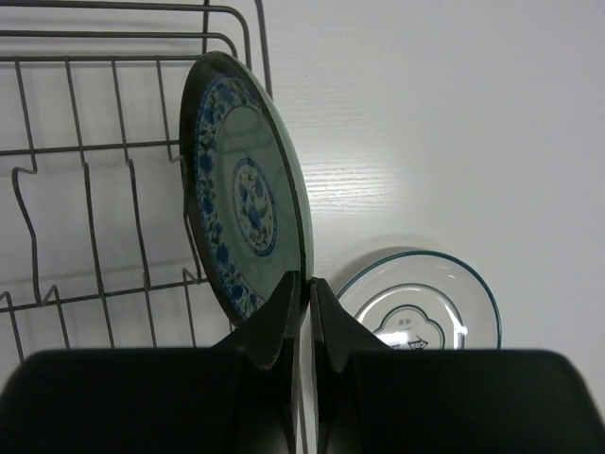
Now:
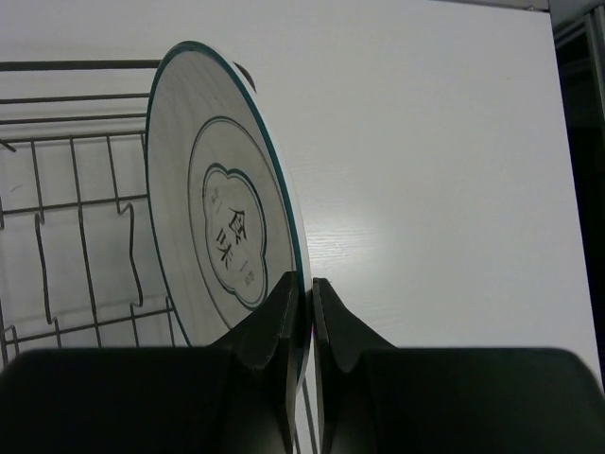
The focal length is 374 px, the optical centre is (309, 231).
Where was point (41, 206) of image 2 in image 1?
[31, 149]
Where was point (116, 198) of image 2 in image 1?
[124, 144]
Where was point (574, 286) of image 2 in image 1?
out of view
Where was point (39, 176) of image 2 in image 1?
[28, 108]
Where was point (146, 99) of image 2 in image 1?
[161, 12]
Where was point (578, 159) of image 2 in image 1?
out of view
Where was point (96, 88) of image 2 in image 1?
out of view
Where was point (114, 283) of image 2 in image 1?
[121, 245]
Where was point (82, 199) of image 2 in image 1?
[84, 142]
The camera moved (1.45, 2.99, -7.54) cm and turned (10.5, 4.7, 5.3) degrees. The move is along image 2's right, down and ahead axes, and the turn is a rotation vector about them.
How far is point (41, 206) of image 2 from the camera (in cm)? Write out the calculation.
Match in image 1: (31, 149)
Lens distortion: small
Corrected for the turn = (31, 149) rotated by (-10.5, -4.7, -5.3) degrees = (-18, 244)
Disparity in x = -18 - 41 = -59 px
Pixels from centre = -18 - 309 = -327 px
Depth = (focal length × move right - pixels from centre × move ahead) / disparity = (374 × 1.45 - (-327) × (-7.54)) / (-59) = (542.3 - 2465.58) / (-59) = -1923.28 / (-59) = 32.6 cm
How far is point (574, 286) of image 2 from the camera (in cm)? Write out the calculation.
Match in image 1: out of view, so can't triangulate
Estimated depth ≈ 51.7 cm
